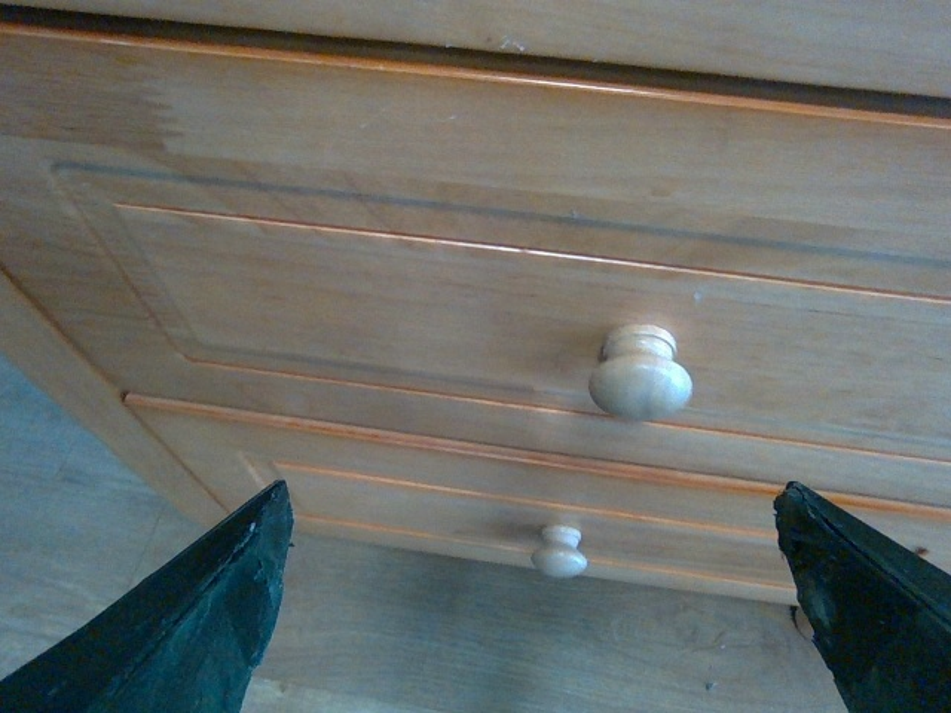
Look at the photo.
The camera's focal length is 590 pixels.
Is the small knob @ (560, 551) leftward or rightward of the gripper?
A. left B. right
B. right
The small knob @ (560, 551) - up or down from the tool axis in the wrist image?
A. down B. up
A. down
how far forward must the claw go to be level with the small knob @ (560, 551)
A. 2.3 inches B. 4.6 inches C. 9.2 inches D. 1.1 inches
B. 4.6 inches
